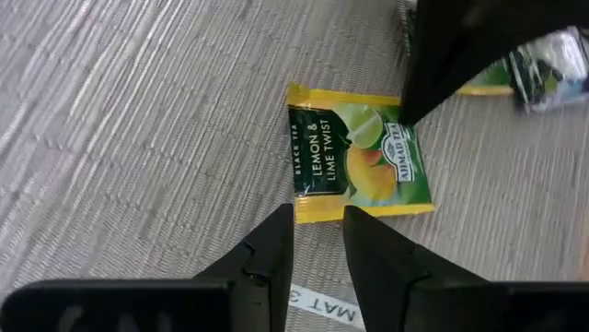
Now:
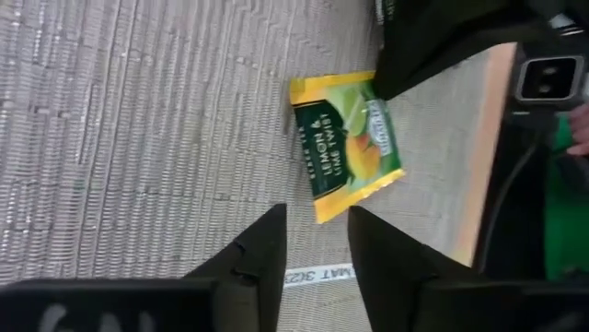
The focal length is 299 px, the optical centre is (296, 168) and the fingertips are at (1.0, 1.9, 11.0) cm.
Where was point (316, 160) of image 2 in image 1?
[306, 158]
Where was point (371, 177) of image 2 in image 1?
[382, 199]
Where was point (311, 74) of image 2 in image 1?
[321, 87]
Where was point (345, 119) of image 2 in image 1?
[350, 130]
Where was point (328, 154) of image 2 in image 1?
[320, 156]
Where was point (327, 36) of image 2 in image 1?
[344, 60]
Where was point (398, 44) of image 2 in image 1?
[418, 62]
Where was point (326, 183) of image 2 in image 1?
[314, 183]
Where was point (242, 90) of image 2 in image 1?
[244, 89]
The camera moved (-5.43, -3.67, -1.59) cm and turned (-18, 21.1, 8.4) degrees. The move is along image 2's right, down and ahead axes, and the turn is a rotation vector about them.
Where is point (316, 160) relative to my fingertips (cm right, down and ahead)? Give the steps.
In image 1: (306, 158)
Lens distortion: small
Without the rotation = (306, 158) rotated by (18, -21.1, -8.4) degrees = (179, 62)
Disparity in x = 179 - 316 = -137 px
Pixels from centre = 179 - 296 = -117 px
Depth = (focal length * move right - pixels from centre * move ahead) / disparity = (299 * (-5.43) - (-117) * (-1.59)) / (-137) = (-1623.57 - 186.03) / (-137) = -1809.6 / (-137) = 13.2 cm
Right of the camera = (x - centre x) * depth / focal length = (316 - 296) * 13.2 / 299 = 0.9 cm
Down from the camera = (y - centre y) * depth / focal length = (160 - 168) * 13.2 / 299 = -0.4 cm
Offset = (right, down, depth) - fingertips = (0.9, -0.4, 13.2) - (1.0, 1.9, 11.0) = (-0.1, -2.3, 2.2) cm
Between the fingers? no
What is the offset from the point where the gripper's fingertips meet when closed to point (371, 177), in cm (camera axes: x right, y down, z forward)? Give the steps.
In image 1: (382, 199)
Lens distortion: small
Without the rotation = (382, 199) rotated by (18, -21.1, -8.4) degrees = (266, 99)
Disparity in x = 266 - 371 = -105 px
Pixels from centre = 266 - 296 = -30 px
Depth = (focal length * move right - pixels from centre * move ahead) / disparity = (299 * (-5.43) - (-30) * (-1.59)) / (-105) = (-1623.57 - 47.7) / (-105) = -1671.27 / (-105) = 15.9 cm
Right of the camera = (x - centre x) * depth / focal length = (371 - 296) * 15.9 / 299 = 4.0 cm
Down from the camera = (y - centre y) * depth / focal length = (177 - 168) * 15.9 / 299 = 0.5 cm
Offset = (right, down, depth) - fingertips = (4.0, 0.5, 15.9) - (1.0, 1.9, 11.0) = (3.0, -1.4, 4.9) cm
Between the fingers? no
